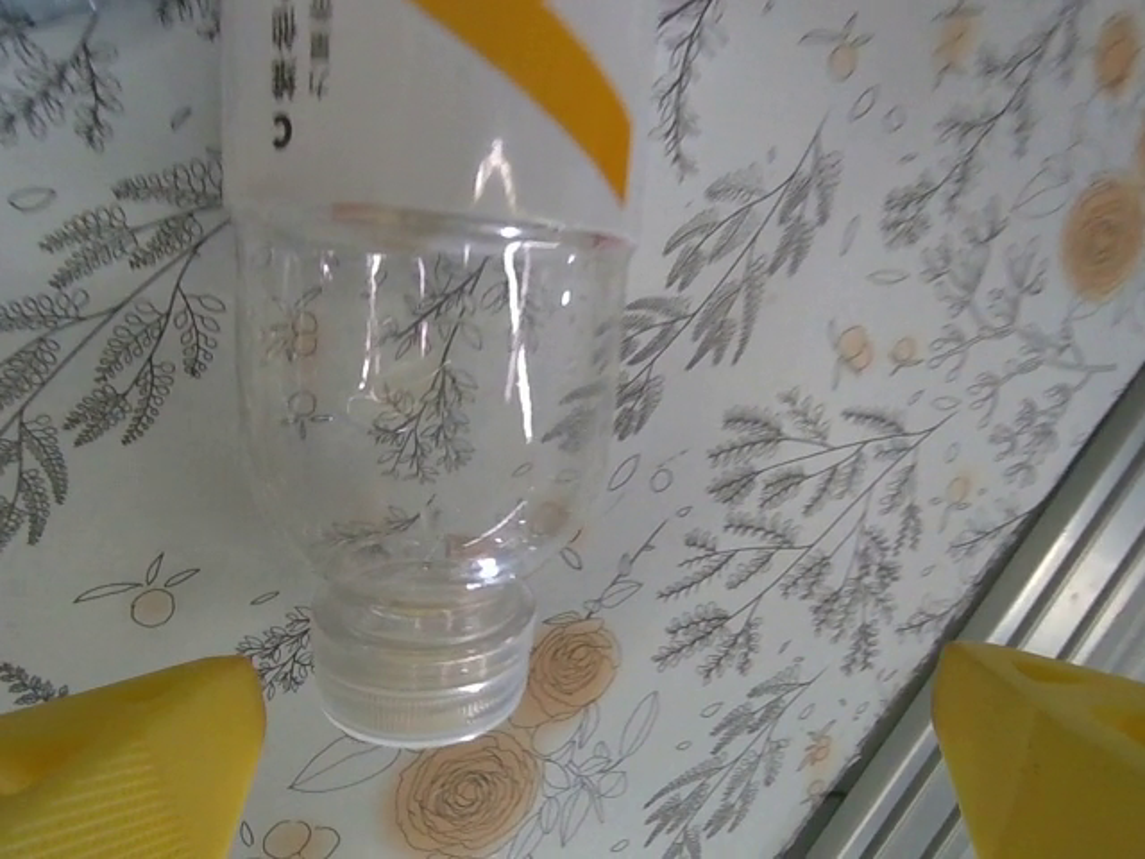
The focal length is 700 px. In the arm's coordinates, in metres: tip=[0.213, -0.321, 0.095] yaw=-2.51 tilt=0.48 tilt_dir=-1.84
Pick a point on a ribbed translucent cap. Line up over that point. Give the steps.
Ribbed translucent cap: at (423, 671)
Where the gripper would land: (522, 598)
Gap right in the image ≈ -0.018 m
Gap up in the image ≈ -0.008 m
Image right, in the arm's axes = (cos(yaw), sin(yaw)) = (cos(-2.51), sin(-2.51)) = (-0.807, -0.590)
Image up, in the arm's axes = (-sin(yaw), cos(yaw)) = (0.590, -0.807)
Move = gap right × image right + gap up × image up = -0.018 × (-0.807, -0.590) + (-0.008) × (0.590, -0.807) = (0.010, 0.017) m
Target = tip + move = (0.213, -0.321) + (0.010, 0.017) = (0.223, -0.304) m
Length of the move = √(0.010² + 0.017²) = 0.01972 m
Lined up already (within 0.02 m)? 0.01972 < 0.02, so yes
